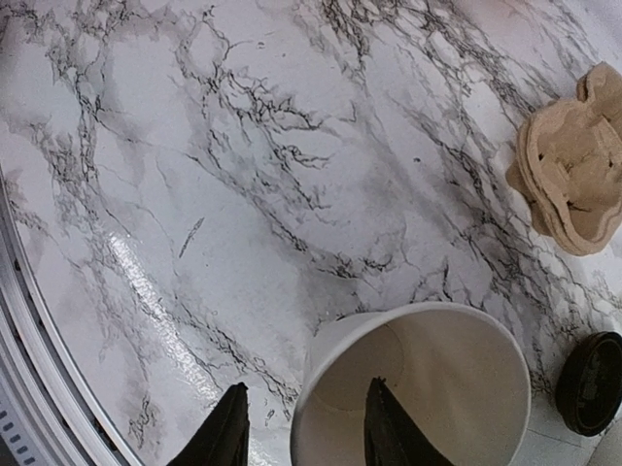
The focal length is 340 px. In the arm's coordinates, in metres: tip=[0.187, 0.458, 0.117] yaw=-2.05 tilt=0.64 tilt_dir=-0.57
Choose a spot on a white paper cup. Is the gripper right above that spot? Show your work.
White paper cup: at (428, 389)
Where the gripper would land: (293, 346)
Offset right in the image ~ 0.067 m
Offset up in the image ~ -0.021 m
Image right, in the arm's axes = (cos(yaw), sin(yaw)) = (cos(-2.05), sin(-2.05)) = (-0.461, -0.887)
Image up, in the arm's axes = (-sin(yaw), cos(yaw)) = (0.887, -0.461)
Move = offset right * image right + offset up * image up = 0.067 * (-0.461, -0.887) + (-0.021) * (0.887, -0.461) = (-0.050, -0.050) m
New position = tip + move = (0.187, 0.458) + (-0.050, -0.050) = (0.137, 0.408) m
Length of the move = sqrt((-0.050)**2 + (-0.050)**2) = 0.071 m
Lined up (within 0.02 m)? 0.071 >= 0.02, so no
